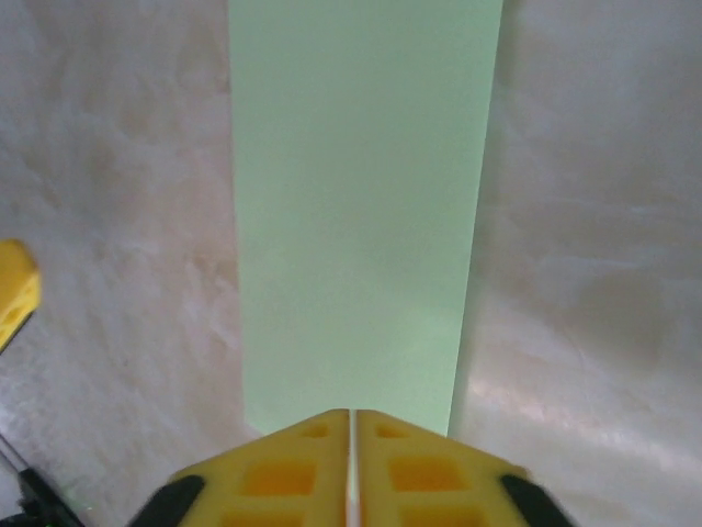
distance camera to the surface at x=456, y=325 (cm): 12.7
the surface at x=110, y=423 depth from viewpoint (cm): 29.5
distance camera to the surface at x=333, y=109 (cm): 13.6
straight-line distance the surface at x=329, y=234 to the surface at x=110, y=423 (cm): 24.7
the surface at x=457, y=134 range from camera (cm): 11.5
